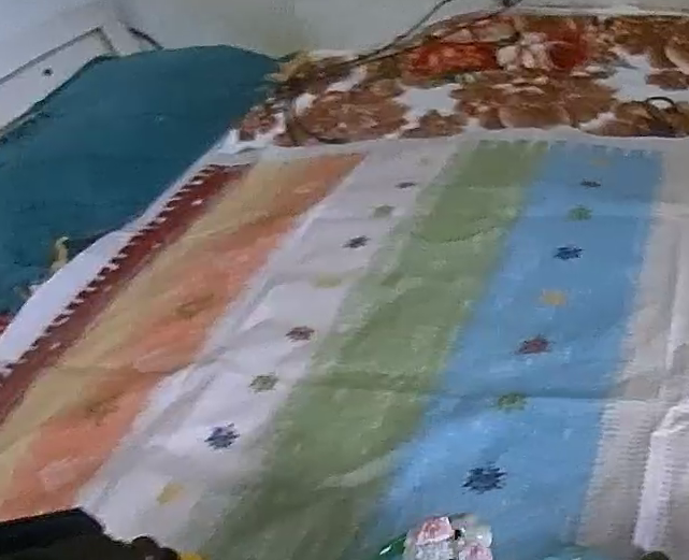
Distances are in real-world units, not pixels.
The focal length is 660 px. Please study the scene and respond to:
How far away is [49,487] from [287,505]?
20.9 centimetres

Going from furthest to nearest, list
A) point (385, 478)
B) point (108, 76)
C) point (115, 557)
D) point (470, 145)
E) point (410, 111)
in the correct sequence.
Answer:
point (108, 76)
point (410, 111)
point (470, 145)
point (385, 478)
point (115, 557)

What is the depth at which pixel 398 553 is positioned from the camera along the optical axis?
1.071ft

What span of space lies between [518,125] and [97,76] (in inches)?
29.18

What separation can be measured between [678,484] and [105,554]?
0.930 ft

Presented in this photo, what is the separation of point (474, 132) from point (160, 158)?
43.5cm

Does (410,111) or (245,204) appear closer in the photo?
(245,204)

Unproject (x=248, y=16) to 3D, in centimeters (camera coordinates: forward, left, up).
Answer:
(115.6, 18.8, 49.3)

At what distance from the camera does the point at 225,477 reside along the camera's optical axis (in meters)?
0.408

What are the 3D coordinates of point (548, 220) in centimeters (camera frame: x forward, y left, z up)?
(56.0, -17.5, 5.6)

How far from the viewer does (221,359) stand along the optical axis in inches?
20.56

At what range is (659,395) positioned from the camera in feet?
1.166

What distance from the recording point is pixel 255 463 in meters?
0.412

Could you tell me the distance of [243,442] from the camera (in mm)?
433

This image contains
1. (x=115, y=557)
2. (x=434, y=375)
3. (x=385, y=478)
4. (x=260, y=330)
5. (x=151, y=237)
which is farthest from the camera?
(x=151, y=237)

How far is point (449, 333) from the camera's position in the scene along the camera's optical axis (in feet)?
1.536

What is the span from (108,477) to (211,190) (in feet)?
1.619

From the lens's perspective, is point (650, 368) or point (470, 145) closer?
point (650, 368)

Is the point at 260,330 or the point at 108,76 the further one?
the point at 108,76

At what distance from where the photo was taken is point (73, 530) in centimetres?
15.1

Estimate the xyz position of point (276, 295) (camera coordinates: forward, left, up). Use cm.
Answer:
(58.1, 5.9, -1.2)

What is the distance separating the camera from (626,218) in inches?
20.91

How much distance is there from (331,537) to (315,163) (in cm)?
55.7
